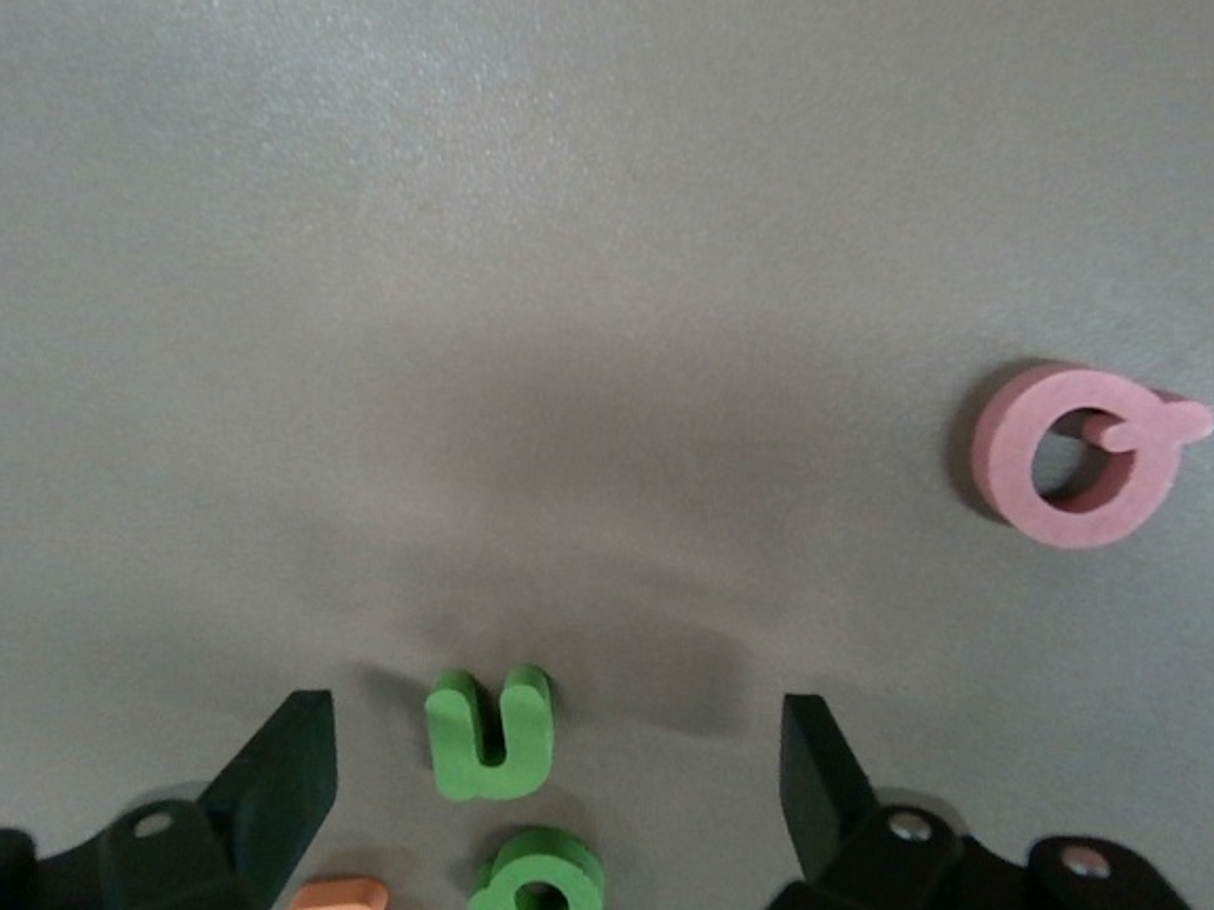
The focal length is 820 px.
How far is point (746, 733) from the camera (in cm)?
16.4
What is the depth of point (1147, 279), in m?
0.144
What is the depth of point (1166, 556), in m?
0.154
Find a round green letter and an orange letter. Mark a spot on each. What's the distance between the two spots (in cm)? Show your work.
Round green letter: at (541, 887), depth ~ 17.2 cm
Orange letter: at (338, 904), depth ~ 16.7 cm
Offset in the image plane ~ 4.1 cm
Depth offset = 17.2 - 16.7 = 0.5 cm
Distance = sqrt(offset in the image plane**2 + depth offset**2) = sqrt(4.1**2 + 0.5**2) = 4.1 cm
